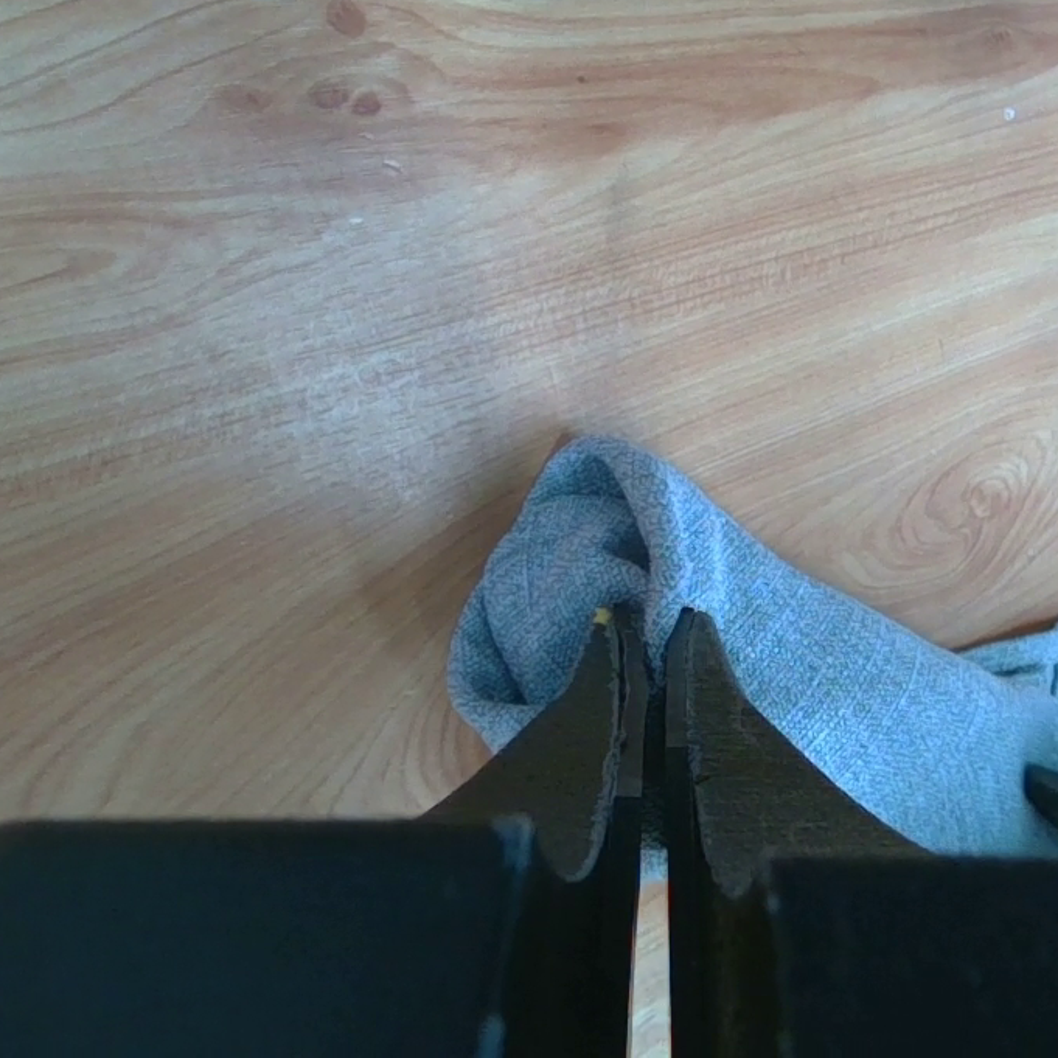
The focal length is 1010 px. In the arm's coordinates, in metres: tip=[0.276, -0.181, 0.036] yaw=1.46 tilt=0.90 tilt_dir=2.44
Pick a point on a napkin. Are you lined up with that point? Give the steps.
Napkin: pixel (776, 639)
Going straight down, the gripper lands at: (558, 593)
Error right in the image ≈ 0.029 m
Error up in the image ≈ -0.008 m
Image right, in the arm's axes = (cos(yaw), sin(yaw)) = (cos(1.46), sin(1.46)) = (0.111, 0.994)
Image up, in the arm's axes = (-sin(yaw), cos(yaw)) = (-0.994, 0.111)
Move = error right * image right + error up * image up = 0.029 * (0.111, 0.994) + (-0.008) * (-0.994, 0.111) = (0.011, 0.028) m
New position = tip + move = (0.276, -0.181) + (0.011, 0.028) = (0.287, -0.153) m
Distance to move = sqrt(0.011^2 + 0.028^2) = 0.030 m
Lined up (within 0.02 m)? 0.030 >= 0.02, so no
